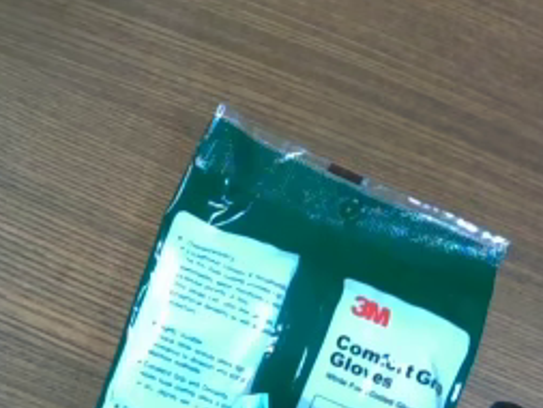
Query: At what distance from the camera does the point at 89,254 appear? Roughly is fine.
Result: 27 centimetres
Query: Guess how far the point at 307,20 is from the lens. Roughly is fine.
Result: 32 centimetres
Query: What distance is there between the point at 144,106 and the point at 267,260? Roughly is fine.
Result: 8 centimetres
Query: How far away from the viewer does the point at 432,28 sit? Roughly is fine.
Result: 33 centimetres
